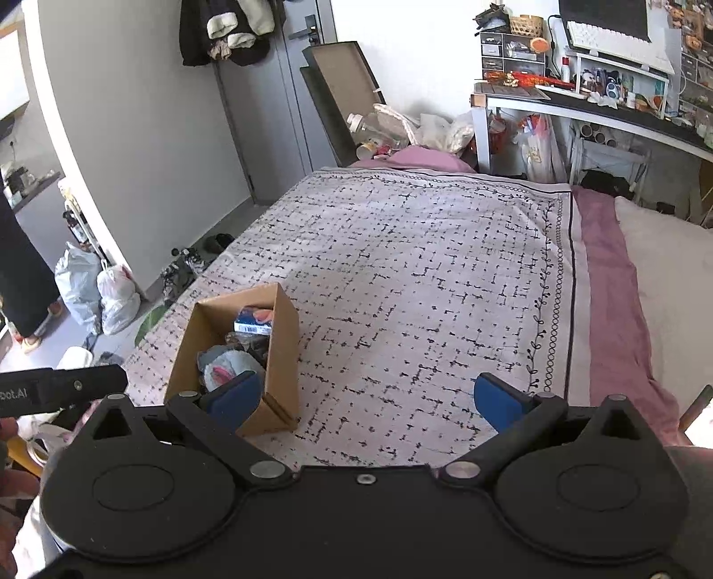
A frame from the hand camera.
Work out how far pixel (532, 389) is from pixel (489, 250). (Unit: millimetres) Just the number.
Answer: 284
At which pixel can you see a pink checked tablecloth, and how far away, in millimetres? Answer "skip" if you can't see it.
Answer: skip
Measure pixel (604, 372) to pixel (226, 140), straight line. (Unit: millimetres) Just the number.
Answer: 1971
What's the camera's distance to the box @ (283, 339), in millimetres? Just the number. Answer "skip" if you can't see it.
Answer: 429
